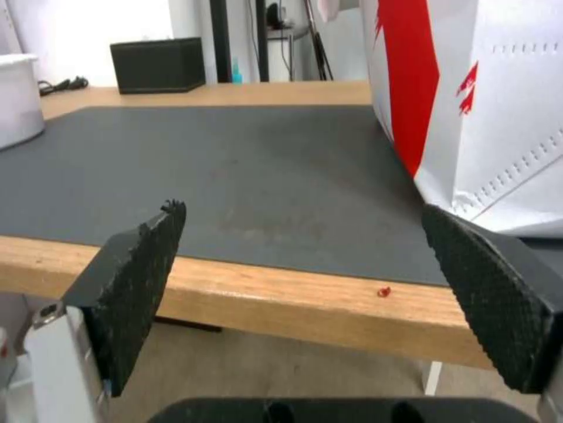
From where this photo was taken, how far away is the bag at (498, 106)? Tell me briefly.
Depth: 17.5 cm.

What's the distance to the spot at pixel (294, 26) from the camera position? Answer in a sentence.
It's 198.7 cm away.

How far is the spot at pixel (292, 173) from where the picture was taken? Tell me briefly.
About 32.3 cm.

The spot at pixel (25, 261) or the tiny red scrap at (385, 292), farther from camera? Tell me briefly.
Farther: the spot at pixel (25, 261)

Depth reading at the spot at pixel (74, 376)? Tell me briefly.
Roughly 6.0 cm from the viewpoint.

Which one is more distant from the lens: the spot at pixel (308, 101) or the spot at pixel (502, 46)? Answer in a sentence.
The spot at pixel (308, 101) sits farther back.

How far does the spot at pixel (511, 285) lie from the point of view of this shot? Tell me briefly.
Approximately 7.8 cm.

